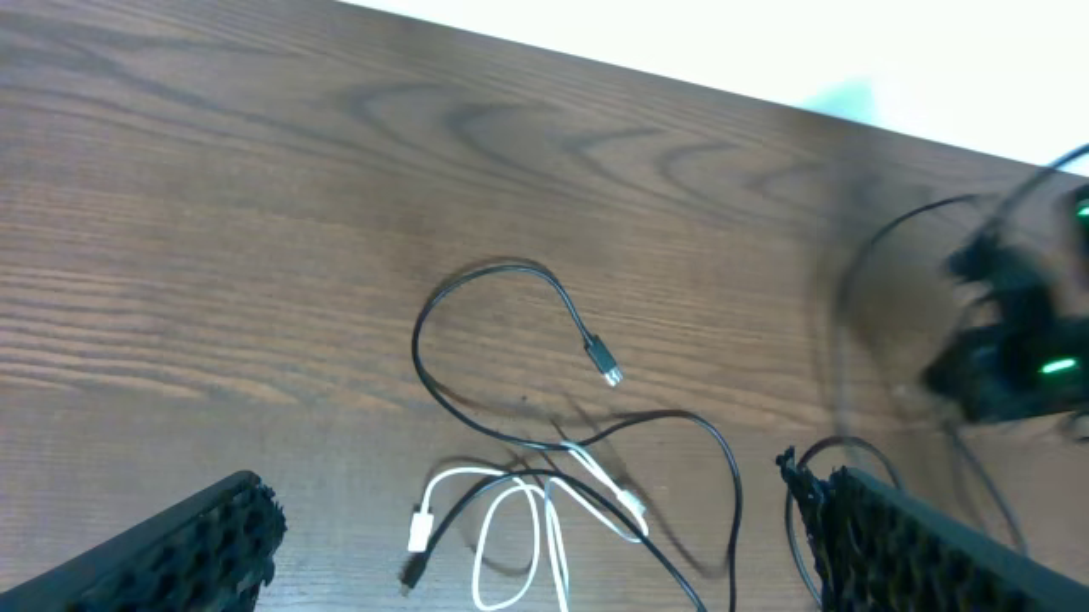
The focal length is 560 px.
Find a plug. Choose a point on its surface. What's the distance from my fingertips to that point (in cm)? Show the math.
Where the fingertips would meet: at (543, 501), depth ≈ 9.5 cm
Plug: at (599, 354), depth ≈ 47.0 cm
Forward = object depth - fingertip depth = 47.0 - 9.5 = 37.5 cm
Right of the fingertips ≈ 4.4 cm
Down from the fingertips ≈ 0.7 cm
Total distance = √(forward² + right² + down²) = √(37.5² + 4.4² + 0.7²) = 37.8 cm
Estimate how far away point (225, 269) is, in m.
0.41
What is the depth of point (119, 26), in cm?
42.9
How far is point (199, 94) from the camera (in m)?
0.43
